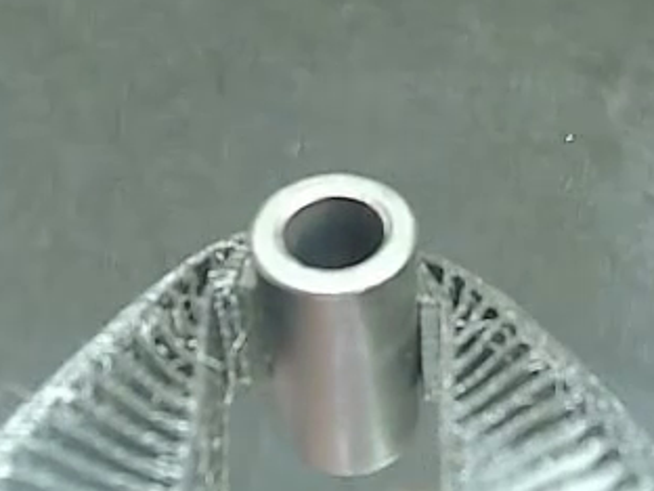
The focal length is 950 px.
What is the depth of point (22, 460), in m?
0.089
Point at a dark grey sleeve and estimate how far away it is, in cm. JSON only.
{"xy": [334, 334], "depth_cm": 11.5}
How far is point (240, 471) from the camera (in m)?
0.256
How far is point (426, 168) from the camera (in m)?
0.243
